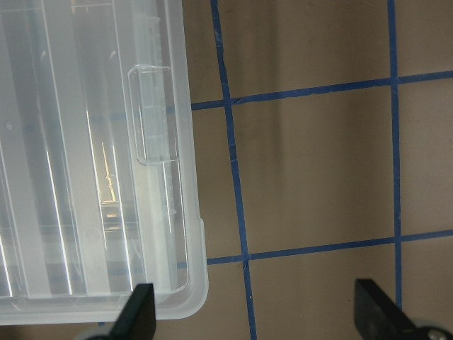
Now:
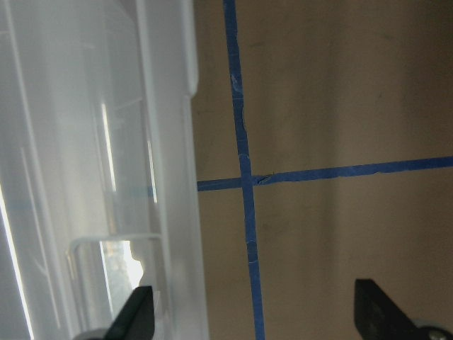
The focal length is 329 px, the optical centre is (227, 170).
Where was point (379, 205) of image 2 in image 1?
[315, 117]
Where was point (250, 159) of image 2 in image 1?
[229, 87]
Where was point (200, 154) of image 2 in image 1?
[196, 84]
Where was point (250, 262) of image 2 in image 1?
[231, 160]
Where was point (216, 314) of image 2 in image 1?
[209, 200]
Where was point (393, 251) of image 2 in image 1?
[328, 150]
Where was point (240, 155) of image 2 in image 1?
[222, 84]
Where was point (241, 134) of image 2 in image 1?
[222, 69]
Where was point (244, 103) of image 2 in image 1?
[223, 48]
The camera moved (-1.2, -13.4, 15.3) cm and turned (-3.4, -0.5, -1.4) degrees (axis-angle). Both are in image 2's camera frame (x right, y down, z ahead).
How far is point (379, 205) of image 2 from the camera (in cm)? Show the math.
In image 1: (315, 117)
Lens distortion: small
Corrected for the turn = (315, 117) rotated by (3.4, 0.5, 1.4) degrees = (321, 99)
Shift in y = 99 - 205 = -106 px
Pixels from centre = 99 - 170 = -71 px
Depth = (focal length × move down - pixels from centre × move ahead) / shift = (329 × (-13.4) - (-71) × 15.3) / (-106) = (-4408.6 - (-1086.3)) / (-106) = -3322.3 / (-106) = 31.3 cm
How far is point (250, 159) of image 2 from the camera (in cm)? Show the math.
In image 1: (229, 87)
Lens distortion: small
Corrected for the turn = (229, 87) rotated by (3.4, 0.5, 1.4) degrees = (234, 66)
Shift in y = 66 - 159 = -93 px
Pixels from centre = 66 - 170 = -104 px
Depth = (focal length × move down - pixels from centre × move ahead) / shift = (329 × (-13.4) - (-104) × 15.3) / (-93) = (-4408.6 - (-1591.2)) / (-93) = -2817.4 / (-93) = 30.3 cm
